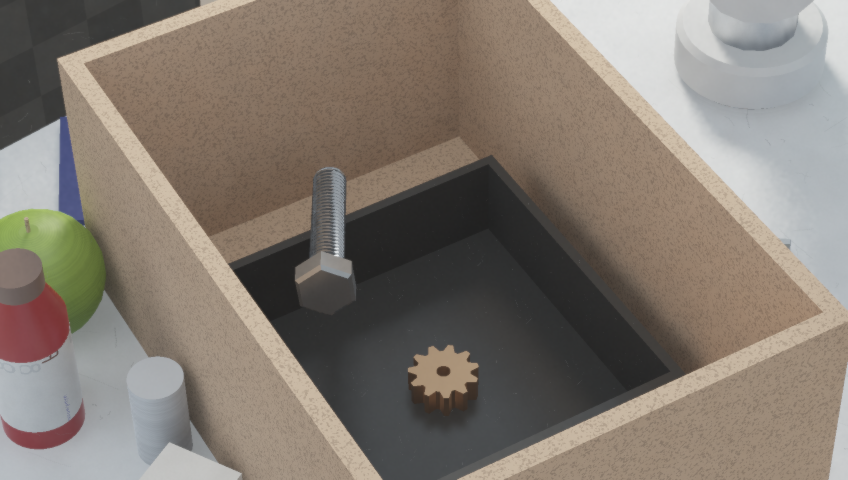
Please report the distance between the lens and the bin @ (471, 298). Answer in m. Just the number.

1.41

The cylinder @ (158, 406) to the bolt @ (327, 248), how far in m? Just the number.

0.13

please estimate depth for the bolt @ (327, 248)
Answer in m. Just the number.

1.33

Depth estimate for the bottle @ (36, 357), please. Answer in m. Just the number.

1.29

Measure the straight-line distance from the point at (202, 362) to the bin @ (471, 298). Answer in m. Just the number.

0.20

